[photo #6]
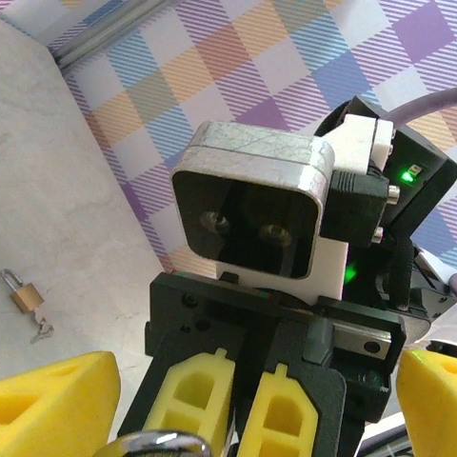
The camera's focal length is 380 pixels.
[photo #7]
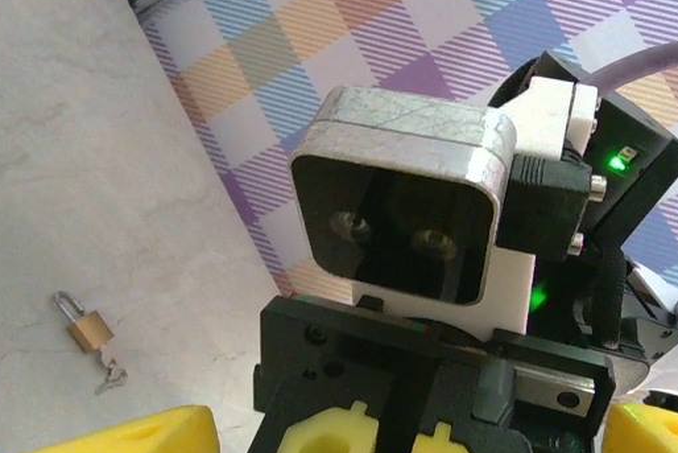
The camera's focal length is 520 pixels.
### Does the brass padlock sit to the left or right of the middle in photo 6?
left

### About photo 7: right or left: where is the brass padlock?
left

